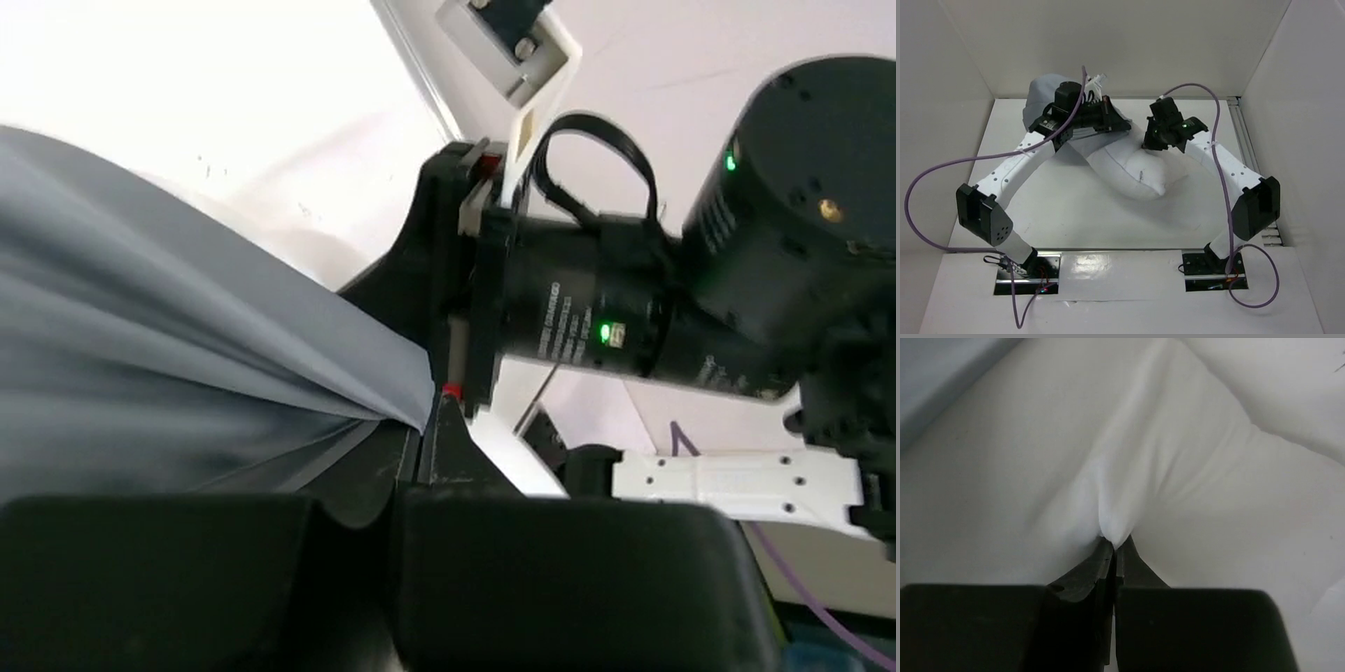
what is distance of the point at (x=542, y=335) to the camera
=> Roughly 201 millimeters
what is distance of the point at (x=130, y=94) to the camera
=> Roughly 401 millimeters
what is distance of the point at (x=730, y=144) to the camera
=> Roughly 134 millimeters
what is distance of the point at (x=791, y=235) to the camera
=> Roughly 127 millimeters
what is distance of the point at (x=90, y=584) to the camera
=> Roughly 30 millimeters
what is distance of the point at (x=272, y=39) to the camera
=> Roughly 500 millimeters
How far is it from the point at (x=730, y=144) over to the point at (x=542, y=335)?
=> Roughly 88 millimeters
Guess how far the point at (x=481, y=184) is from the lens.
=> Roughly 188 millimeters
